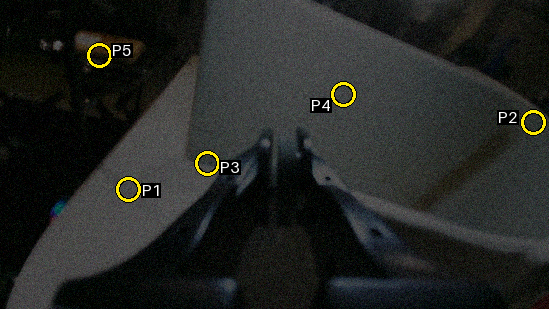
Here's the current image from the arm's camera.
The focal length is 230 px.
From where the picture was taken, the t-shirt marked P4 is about 20 in away.
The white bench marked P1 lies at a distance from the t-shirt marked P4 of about 21 in.
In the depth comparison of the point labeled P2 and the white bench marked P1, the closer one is the white bench marked P1.
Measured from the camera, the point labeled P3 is 26 in away.
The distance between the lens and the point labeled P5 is 24 in.
